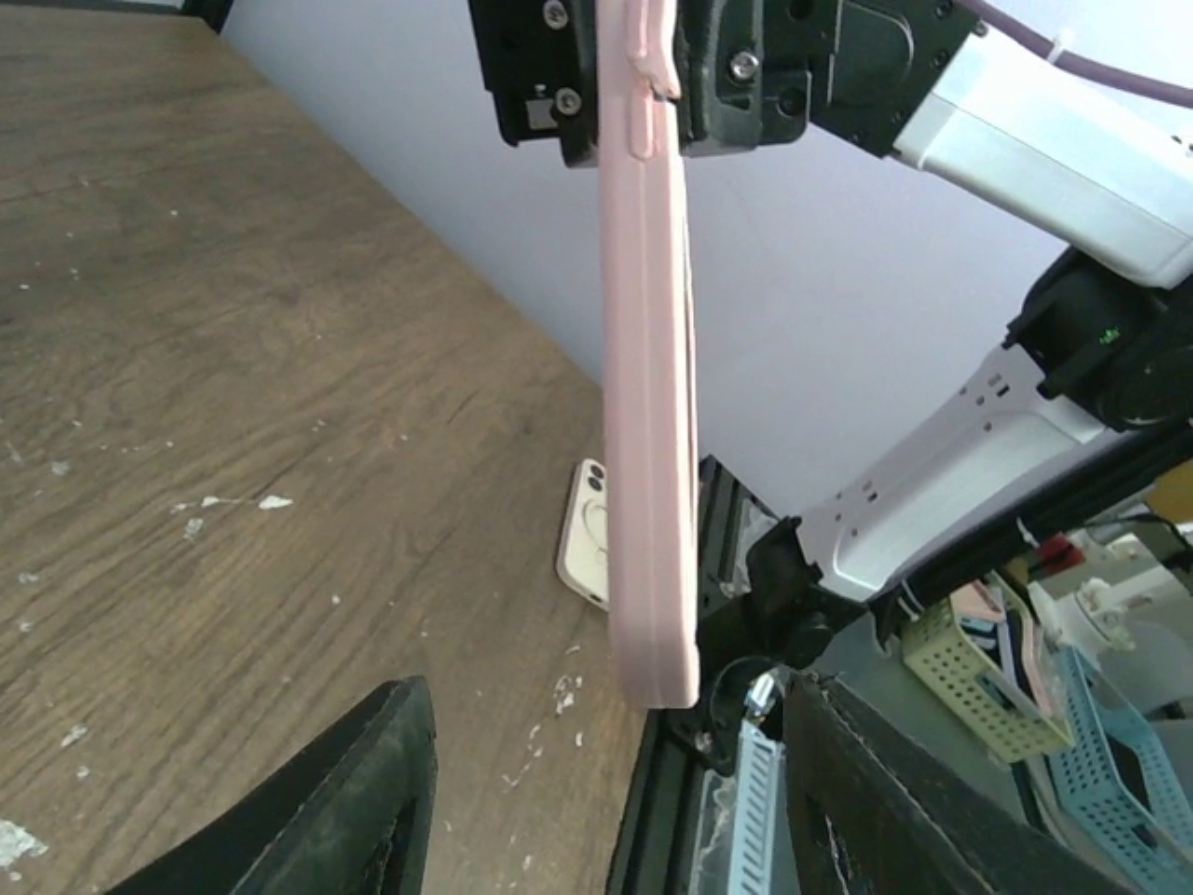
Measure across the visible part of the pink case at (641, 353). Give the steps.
Actual size ≈ 1.3 cm
Edges: (606, 354), (692, 352)
Size in pixels = √((692 − 606)² + (354 − 352)²) = 86 px
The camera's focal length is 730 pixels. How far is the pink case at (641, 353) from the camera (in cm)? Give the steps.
Distance from the camera = focal length × actual size ÷ size in pixels = 730 × 1.3 ÷ 86 = 11.0 cm
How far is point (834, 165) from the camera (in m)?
0.699
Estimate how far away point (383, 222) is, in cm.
71.3
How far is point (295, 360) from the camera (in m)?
0.515
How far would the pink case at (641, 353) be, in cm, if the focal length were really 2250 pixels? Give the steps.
Distance from the camera = focal length × actual size ÷ size in pixels = 2250 × 1.3 ÷ 86 = 34.0 cm
